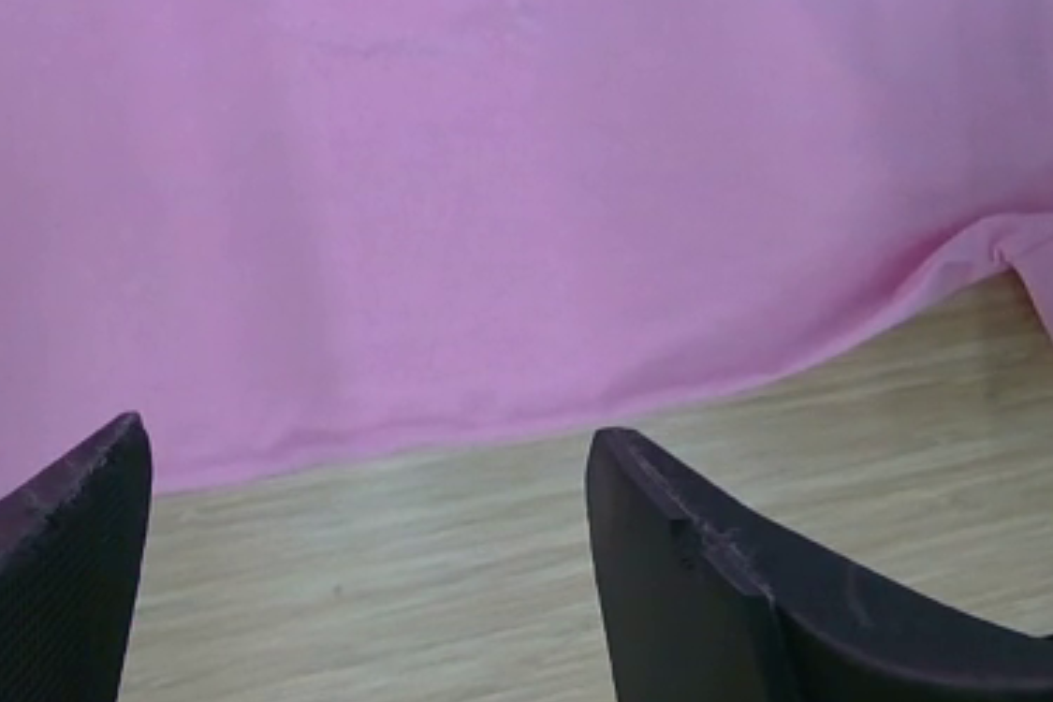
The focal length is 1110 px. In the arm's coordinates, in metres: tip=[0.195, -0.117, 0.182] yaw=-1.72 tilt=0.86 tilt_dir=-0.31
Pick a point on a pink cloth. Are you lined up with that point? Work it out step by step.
Pink cloth: at (301, 46)
Going straight down, the gripper lands at: (274, 360)
Offset right in the image ≈ 0.007 m
Offset up in the image ≈ 0.089 m
Image right, in the arm's axes = (cos(yaw), sin(yaw)) = (cos(-1.72), sin(-1.72)) = (-0.149, -0.989)
Image up, in the arm's axes = (-sin(yaw), cos(yaw)) = (0.989, -0.149)
Move = offset right · image right + offset up · image up = 0.007 · (-0.149, -0.989) + 0.089 · (0.989, -0.149) = (0.087, -0.020) m
New position = tip + move = (0.195, -0.117) + (0.087, -0.020) = (0.282, -0.137) m
Length of the move = √(0.087² + (-0.020)²) = 0.089 m
Lined up (within 0.02 m)? 0.089 ≥ 0.02, so no
